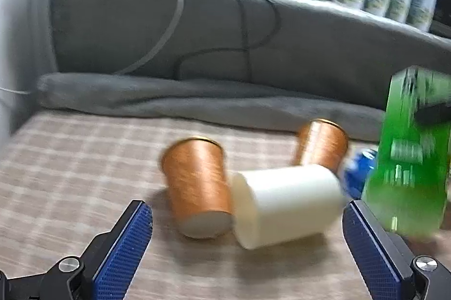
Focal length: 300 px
Tap the bottle seen at (405, 190) on its right side, camera view. Does the bottle seen at (405, 190) end up closer or farther, relative to the orange paper cup seen at (193, 164)?
=> closer
To carry something from the bottle seen at (405, 190) over to the white cup seen at (278, 205), which direction in the camera image does the arm travel, right or left?
=> left
If a reach ended at the white cup seen at (278, 205) instead of the orange paper cup seen at (193, 164), which way must the arm go to fix it, right or left?
=> left
